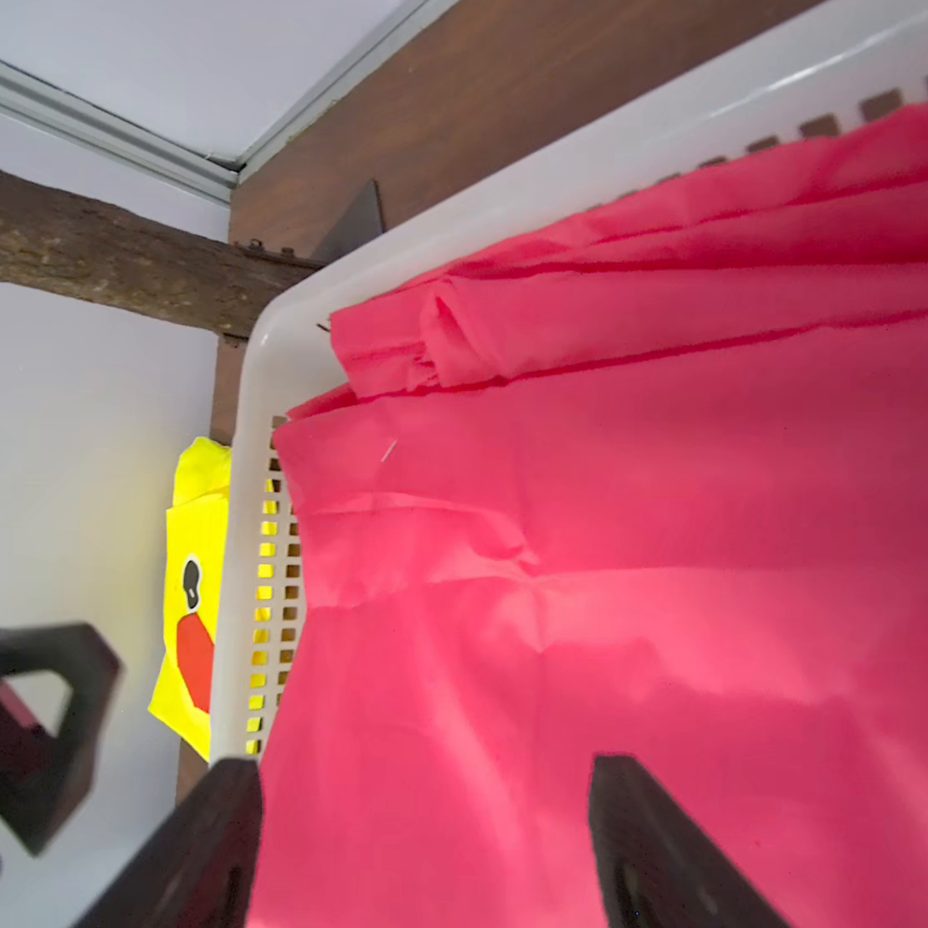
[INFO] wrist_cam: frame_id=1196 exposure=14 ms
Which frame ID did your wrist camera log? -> The logged frame ID is 1196.
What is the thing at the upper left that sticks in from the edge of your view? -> It is a piece of wood with rough brown bark, like a branch or a small log.
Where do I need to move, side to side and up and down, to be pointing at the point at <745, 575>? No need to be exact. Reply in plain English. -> Move 8 centimetres right and 1 centimetre up to align with the point at <745, 575>.
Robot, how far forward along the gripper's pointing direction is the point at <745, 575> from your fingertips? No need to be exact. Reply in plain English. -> 5 centimetres forward.
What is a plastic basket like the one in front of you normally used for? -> It is normally used for holding and carrying things such as laundry.
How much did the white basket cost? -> Can't tell from a photo.
